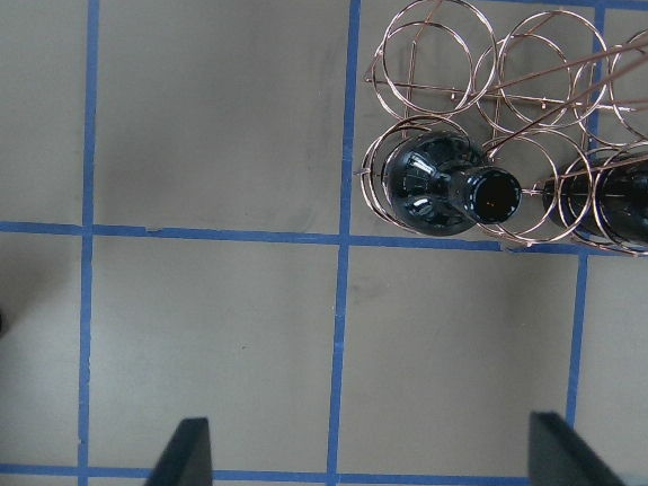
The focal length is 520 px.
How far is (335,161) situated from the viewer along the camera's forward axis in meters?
0.499

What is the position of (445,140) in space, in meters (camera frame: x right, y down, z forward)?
(0.080, -0.067, 0.343)

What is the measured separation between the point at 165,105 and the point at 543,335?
1.406ft

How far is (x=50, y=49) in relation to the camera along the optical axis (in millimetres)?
483

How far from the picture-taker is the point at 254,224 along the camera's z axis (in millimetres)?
502

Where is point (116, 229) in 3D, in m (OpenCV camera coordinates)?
(-0.197, -0.013, 0.499)

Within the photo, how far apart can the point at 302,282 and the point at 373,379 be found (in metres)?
0.119

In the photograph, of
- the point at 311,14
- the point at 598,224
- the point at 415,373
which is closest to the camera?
the point at 598,224

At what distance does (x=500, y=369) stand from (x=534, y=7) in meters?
0.351

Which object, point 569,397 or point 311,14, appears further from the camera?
point 569,397

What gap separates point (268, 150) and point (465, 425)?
0.333 meters

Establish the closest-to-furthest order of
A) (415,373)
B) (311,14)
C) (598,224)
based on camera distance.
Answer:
(598,224) < (311,14) < (415,373)

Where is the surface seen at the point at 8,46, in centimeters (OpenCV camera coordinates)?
(-29.2, -18.2, 48.1)

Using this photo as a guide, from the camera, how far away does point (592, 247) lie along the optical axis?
0.511 meters

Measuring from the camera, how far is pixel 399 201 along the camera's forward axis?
0.348m

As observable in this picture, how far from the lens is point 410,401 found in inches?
20.50

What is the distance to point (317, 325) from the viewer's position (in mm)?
512

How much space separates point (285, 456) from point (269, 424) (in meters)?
0.036

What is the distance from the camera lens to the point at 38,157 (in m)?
0.491

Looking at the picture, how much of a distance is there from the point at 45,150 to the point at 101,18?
0.133 metres

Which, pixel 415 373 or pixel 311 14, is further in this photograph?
pixel 415 373

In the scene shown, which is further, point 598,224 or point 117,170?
point 117,170

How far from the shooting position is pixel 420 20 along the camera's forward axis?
1.602ft
